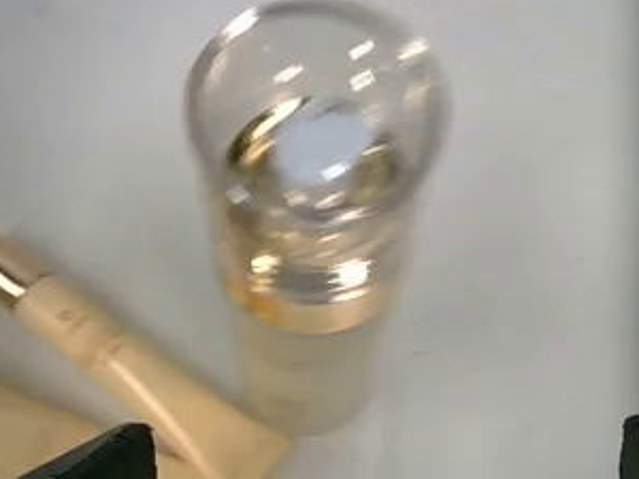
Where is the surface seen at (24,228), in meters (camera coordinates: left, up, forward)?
(0.101, 0.003, 0.306)

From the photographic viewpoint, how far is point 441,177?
32.1 centimetres

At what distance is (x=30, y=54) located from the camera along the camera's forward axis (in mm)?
337

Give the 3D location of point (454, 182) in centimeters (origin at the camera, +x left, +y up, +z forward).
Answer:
(-5.2, 2.2, 32.1)

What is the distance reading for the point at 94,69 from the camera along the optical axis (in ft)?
1.10

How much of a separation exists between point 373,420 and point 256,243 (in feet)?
0.48

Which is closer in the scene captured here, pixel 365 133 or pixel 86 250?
pixel 365 133

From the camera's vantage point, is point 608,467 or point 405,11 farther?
point 405,11

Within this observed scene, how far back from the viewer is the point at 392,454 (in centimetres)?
27.6

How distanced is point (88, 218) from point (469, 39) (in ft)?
0.54

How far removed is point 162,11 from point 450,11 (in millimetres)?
115

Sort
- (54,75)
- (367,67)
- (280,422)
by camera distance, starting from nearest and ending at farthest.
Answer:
(367,67) → (280,422) → (54,75)

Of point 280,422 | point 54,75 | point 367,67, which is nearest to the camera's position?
point 367,67

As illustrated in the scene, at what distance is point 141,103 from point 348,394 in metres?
0.15

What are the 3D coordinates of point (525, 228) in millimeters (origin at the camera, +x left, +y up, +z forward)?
(-78, 4, 313)

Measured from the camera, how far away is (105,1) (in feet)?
1.14

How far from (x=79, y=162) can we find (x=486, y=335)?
15.9 cm

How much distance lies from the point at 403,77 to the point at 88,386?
0.602 feet

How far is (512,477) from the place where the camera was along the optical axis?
0.27 meters

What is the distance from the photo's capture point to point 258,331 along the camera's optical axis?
0.621 ft

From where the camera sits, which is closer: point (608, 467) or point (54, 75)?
point (608, 467)

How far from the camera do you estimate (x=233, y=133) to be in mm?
140

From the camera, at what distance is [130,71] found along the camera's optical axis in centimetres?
33.5
